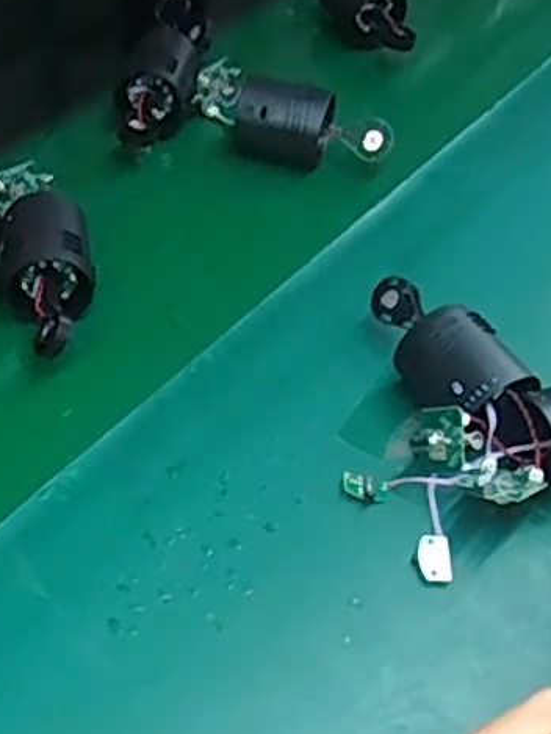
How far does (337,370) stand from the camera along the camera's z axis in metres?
0.581

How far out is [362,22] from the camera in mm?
852

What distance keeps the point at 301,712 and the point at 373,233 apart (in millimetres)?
356

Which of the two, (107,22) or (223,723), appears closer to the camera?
(223,723)

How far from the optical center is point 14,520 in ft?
1.551

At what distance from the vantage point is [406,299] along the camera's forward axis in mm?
566

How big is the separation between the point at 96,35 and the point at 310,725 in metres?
0.934

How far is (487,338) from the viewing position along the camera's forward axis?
1.708 feet

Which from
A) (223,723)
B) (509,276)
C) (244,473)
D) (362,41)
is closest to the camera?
(223,723)

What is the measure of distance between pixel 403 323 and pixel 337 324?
0.179 ft

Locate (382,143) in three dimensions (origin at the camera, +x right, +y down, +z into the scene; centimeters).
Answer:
(8.0, -16.7, 70.8)

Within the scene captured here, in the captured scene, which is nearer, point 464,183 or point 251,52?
point 464,183

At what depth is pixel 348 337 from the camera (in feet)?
1.967

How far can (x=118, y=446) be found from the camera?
20.36 inches

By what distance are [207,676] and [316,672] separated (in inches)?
2.10

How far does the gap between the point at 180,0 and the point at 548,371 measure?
0.466 m

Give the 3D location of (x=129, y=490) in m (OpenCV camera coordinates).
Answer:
(-0.080, 0.068, 0.488)

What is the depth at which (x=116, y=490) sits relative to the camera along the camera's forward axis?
1.600ft

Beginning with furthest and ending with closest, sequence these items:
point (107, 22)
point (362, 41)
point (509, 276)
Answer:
1. point (107, 22)
2. point (362, 41)
3. point (509, 276)

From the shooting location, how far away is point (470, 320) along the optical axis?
0.528m

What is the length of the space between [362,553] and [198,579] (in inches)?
3.51

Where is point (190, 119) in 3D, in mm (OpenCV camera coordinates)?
(-68, -195, 736)

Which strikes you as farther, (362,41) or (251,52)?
(251,52)
